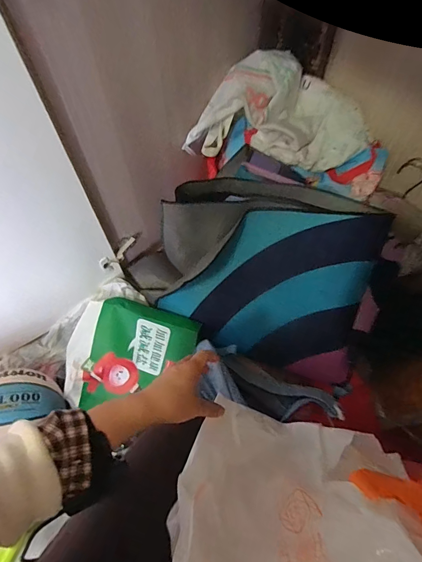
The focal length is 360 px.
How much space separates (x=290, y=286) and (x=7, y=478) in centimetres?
64.3

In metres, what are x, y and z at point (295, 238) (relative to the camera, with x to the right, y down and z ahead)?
(0.187, -0.093, 0.792)

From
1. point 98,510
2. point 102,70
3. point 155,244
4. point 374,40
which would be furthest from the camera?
point 155,244

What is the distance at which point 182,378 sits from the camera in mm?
424

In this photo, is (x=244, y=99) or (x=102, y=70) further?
(x=244, y=99)

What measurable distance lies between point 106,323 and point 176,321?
0.179 meters

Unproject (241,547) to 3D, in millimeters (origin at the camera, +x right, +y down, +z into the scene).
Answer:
(37, 323, 434)

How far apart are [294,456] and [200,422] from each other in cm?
15.0

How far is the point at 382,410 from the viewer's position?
80.1 centimetres

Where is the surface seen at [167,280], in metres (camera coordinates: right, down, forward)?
(-0.113, -0.002, 0.931)

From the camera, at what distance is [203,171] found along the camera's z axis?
93.7 centimetres

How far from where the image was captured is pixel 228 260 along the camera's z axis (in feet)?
2.742

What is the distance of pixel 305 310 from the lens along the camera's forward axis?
80.0 centimetres

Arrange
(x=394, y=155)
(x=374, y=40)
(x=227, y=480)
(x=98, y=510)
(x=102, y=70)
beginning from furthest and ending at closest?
(x=394, y=155) → (x=374, y=40) → (x=102, y=70) → (x=227, y=480) → (x=98, y=510)

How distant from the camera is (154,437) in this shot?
46.4cm

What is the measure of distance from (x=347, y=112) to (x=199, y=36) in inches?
14.83

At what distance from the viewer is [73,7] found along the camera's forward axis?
0.519 metres

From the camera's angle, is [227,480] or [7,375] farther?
[7,375]

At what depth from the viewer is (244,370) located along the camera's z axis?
850 mm

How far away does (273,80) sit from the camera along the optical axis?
0.837 meters

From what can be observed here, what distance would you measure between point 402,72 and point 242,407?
0.772 m

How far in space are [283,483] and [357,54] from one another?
2.878ft
